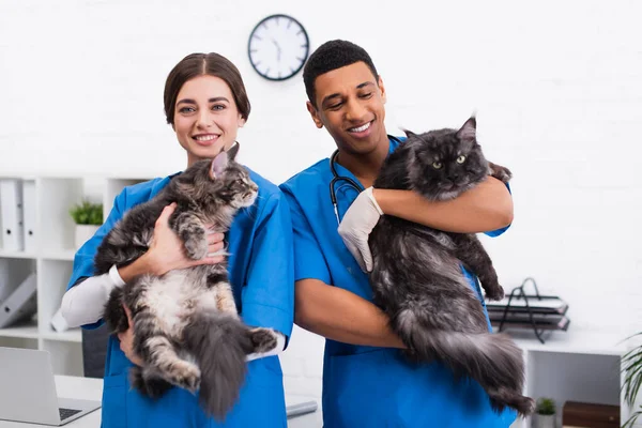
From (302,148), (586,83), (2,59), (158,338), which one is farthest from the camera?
(2,59)

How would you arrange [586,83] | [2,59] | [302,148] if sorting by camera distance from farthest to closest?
[2,59]
[302,148]
[586,83]

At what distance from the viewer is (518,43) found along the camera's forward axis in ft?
10.4

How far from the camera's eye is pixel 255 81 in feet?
12.2

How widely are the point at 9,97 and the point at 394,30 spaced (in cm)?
273

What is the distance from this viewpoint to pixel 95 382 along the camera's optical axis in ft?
8.58

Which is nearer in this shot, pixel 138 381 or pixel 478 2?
pixel 138 381

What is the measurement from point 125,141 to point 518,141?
8.08 feet

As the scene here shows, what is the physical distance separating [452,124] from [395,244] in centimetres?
195

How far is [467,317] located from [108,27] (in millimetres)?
3442

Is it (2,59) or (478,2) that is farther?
(2,59)

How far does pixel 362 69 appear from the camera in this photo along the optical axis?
5.16 feet

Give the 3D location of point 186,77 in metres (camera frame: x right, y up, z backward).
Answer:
(-0.36, 0.36, -1.62)

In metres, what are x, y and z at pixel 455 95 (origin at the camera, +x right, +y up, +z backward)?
(0.72, 0.63, -3.29)

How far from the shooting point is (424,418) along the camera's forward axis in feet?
4.78

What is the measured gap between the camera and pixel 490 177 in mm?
1538

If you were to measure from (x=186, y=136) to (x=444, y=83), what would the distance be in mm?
2040

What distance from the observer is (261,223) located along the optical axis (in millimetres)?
1537

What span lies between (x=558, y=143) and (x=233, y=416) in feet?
7.75

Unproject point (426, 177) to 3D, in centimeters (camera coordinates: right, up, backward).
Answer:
(25, 9, -147)

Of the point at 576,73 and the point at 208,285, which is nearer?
the point at 208,285

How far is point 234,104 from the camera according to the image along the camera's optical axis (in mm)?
1663

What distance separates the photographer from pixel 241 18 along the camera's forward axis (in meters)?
3.72
